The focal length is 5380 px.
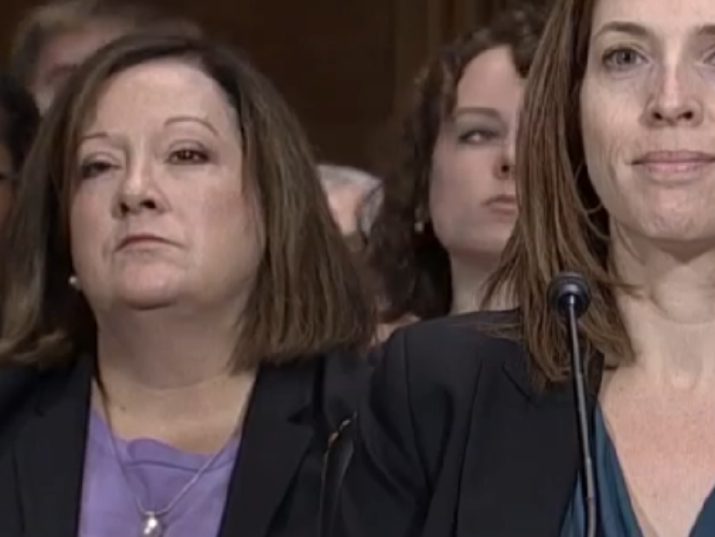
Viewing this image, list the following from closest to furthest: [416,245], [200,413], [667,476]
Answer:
[667,476] → [200,413] → [416,245]

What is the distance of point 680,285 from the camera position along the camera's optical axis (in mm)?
4960

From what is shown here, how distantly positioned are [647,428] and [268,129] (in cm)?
197

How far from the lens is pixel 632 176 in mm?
4867

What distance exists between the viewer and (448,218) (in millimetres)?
7585

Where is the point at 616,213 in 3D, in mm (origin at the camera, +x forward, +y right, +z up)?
(4934, 238, 51)

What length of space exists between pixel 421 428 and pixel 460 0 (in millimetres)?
5154

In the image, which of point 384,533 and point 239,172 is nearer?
point 384,533

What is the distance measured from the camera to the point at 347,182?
9.21m

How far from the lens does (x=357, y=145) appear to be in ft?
34.4

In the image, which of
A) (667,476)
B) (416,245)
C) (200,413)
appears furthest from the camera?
(416,245)

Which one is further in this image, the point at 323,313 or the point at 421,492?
the point at 323,313

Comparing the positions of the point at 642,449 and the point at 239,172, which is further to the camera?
the point at 239,172

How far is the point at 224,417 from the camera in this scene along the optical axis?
663cm

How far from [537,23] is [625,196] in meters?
3.01

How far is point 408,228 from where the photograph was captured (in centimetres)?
792

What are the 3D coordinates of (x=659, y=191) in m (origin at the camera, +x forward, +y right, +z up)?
(4.86, 0.27, 0.07)

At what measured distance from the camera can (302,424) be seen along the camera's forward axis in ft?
21.2

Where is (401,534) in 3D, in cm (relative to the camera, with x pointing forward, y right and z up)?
(485, 4, -24)

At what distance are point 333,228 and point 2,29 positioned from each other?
390cm

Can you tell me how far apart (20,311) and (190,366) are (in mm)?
244

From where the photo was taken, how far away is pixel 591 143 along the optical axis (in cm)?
497

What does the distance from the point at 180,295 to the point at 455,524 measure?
1784mm
